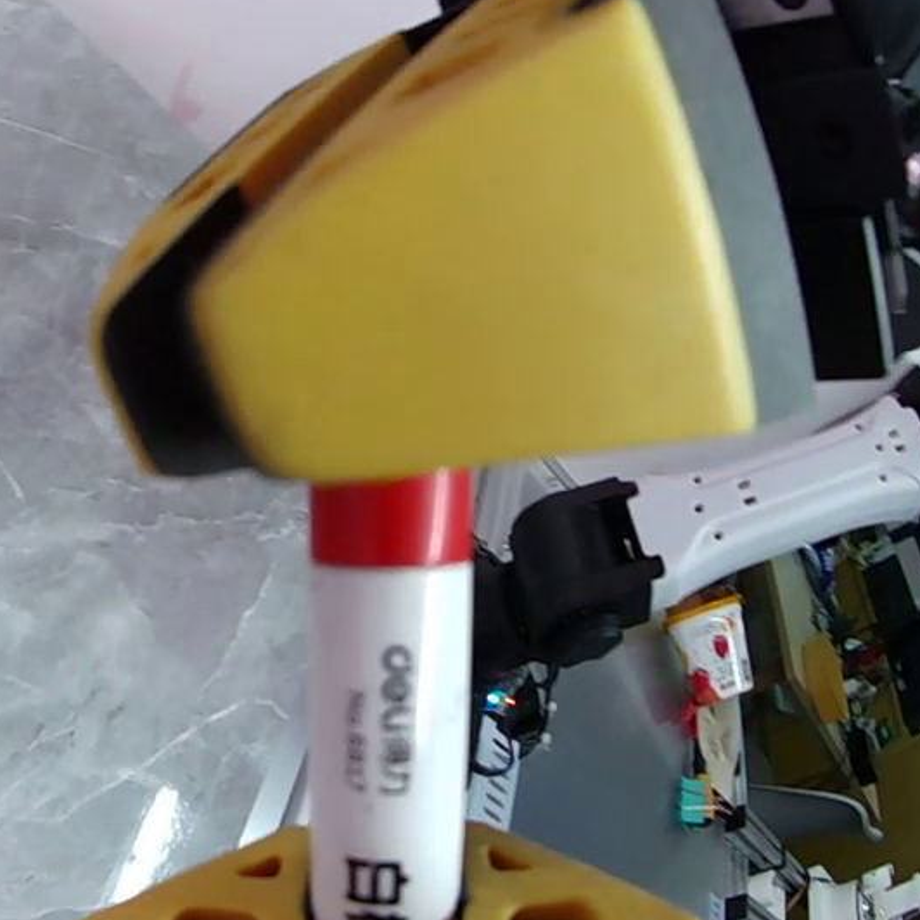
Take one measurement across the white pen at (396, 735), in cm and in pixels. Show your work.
Actual span ~ 1.5 cm
Endpoints: (310, 735), (469, 736)
Span in the image = sqrt((469 - 310)**2 + (736 - 735)**2) = 159 px
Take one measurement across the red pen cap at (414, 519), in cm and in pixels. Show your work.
Actual span ~ 1.4 cm
Endpoints: (310, 526), (472, 516)
Span in the image = sqrt((472 - 310)**2 + (526 - 516)**2) = 162 px
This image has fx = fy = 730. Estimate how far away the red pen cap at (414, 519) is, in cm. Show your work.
Depth = focal length * actual span / span in the image = 730 * 1.4 / 162 = 6.3 cm
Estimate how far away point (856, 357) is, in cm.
8.6
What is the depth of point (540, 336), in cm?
4.6
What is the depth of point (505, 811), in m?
0.428
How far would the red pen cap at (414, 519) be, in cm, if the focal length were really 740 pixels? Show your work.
Depth = focal length * actual span / span in the image = 740 * 1.4 / 162 = 6.4 cm
